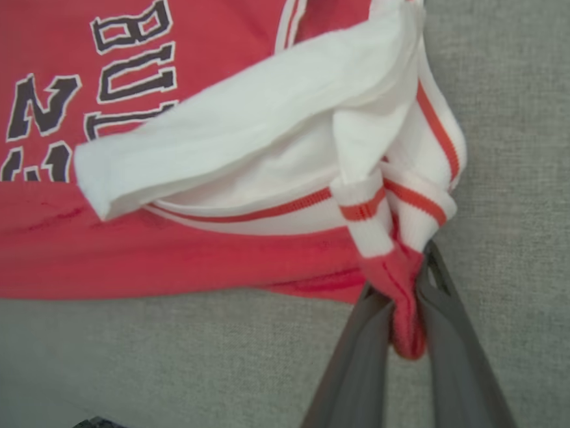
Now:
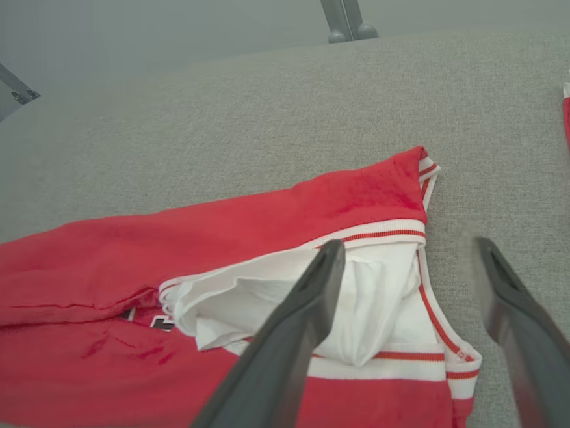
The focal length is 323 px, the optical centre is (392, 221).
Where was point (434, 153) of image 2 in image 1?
out of view
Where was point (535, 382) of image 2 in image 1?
on the gripper
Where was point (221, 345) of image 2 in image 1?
[154, 200]
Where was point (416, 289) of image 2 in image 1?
[420, 93]
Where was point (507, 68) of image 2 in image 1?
out of view
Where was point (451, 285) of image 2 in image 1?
[477, 96]
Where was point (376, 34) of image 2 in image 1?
out of view
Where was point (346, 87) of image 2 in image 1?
out of view
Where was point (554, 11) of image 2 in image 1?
out of view
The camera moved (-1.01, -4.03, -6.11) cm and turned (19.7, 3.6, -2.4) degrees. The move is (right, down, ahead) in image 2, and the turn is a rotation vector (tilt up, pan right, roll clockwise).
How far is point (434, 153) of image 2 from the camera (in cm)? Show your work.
Same point in image 1: out of view, so can't triangulate
Depth by eye ≈ 24.8 cm
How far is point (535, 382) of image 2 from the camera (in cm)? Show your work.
Same point in image 1: it moves with the camera, so can't triangulate
Depth by eye ≈ 6.5 cm
